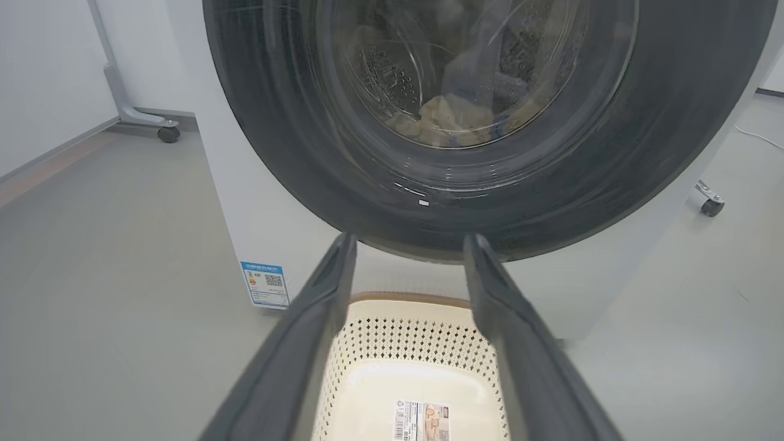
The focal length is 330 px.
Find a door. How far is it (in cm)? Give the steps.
Location: (690, 93)
Endpoints: (231, 109), (731, 109)
Size in the image = 731 − 231 = 500 px
True size ≈ 46.5 cm
Depth = focal length × true size ÷ size in the image = 330 × 46.5 ÷ 500 = 30.7 cm
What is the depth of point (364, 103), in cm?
38.3
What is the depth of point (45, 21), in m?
0.800
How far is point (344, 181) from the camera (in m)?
0.391
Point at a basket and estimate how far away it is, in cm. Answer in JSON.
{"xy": [411, 307], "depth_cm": 49.7}
